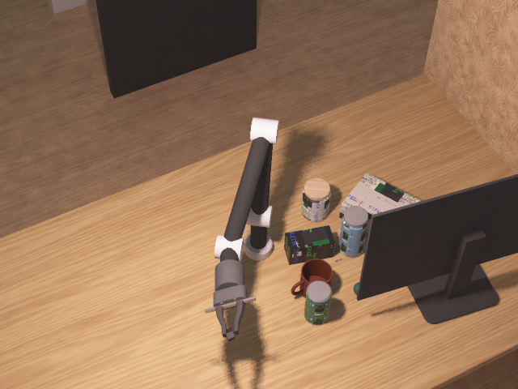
### How far does the jar near <353, 231> lie from the point of view of this shot? No need to be exact.
8 ft

### depth check: the box near <309, 245> vs point <278, 33>, which is farther
point <278, 33>

### Report the point-to-point distance between point <388, 245> and the jar near <353, 231>. No need to be exact.
1 ft

### Relative to the camera, is point <388, 245> nearer than point <349, 272>? (yes/no)
yes

